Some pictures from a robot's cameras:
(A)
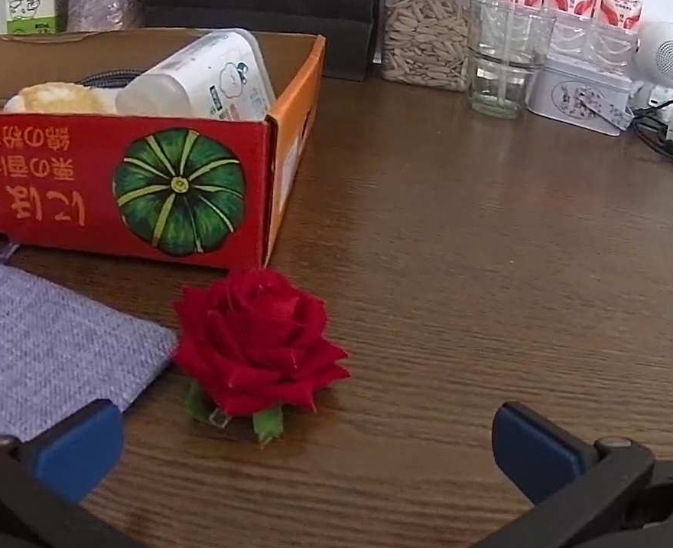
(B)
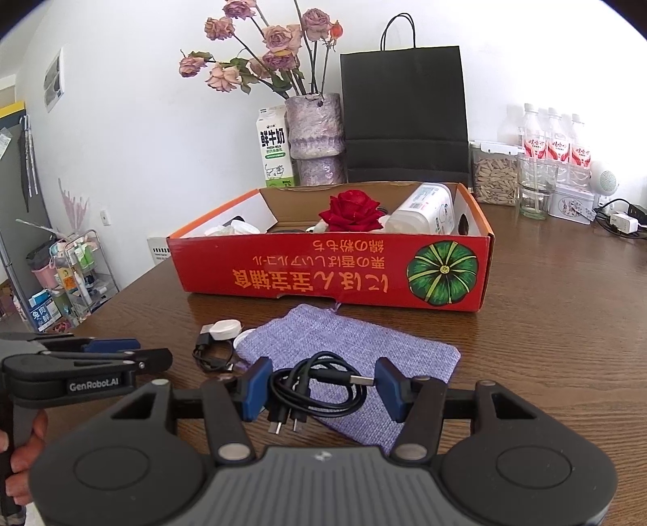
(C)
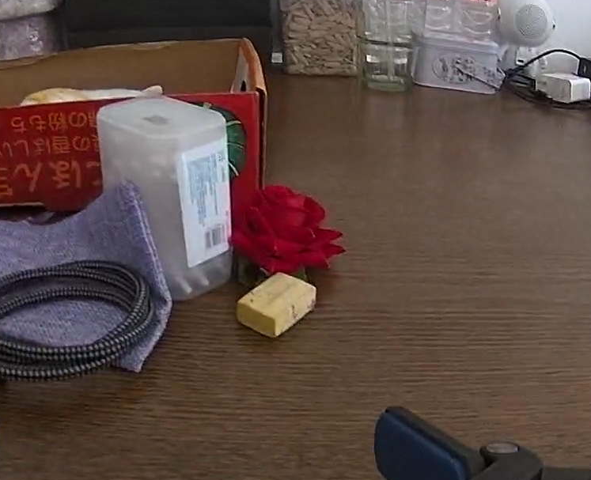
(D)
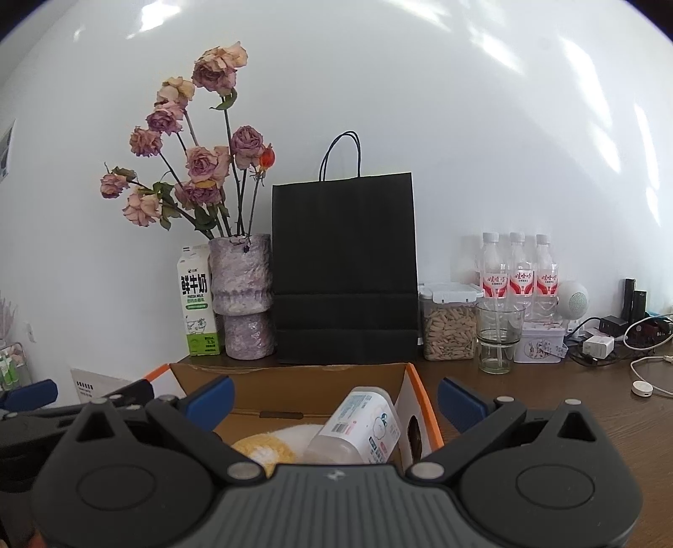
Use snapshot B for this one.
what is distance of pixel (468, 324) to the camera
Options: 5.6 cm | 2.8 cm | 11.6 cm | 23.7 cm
23.7 cm
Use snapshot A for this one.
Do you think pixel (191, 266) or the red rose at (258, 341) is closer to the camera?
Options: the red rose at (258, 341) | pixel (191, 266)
the red rose at (258, 341)
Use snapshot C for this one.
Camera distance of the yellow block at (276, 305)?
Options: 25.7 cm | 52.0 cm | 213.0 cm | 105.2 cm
25.7 cm
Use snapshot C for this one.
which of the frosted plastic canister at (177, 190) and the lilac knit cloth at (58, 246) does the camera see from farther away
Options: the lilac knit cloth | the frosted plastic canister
the lilac knit cloth
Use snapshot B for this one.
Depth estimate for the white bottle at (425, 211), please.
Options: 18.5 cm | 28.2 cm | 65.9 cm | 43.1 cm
28.2 cm
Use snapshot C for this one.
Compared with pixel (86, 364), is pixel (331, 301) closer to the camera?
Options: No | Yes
No
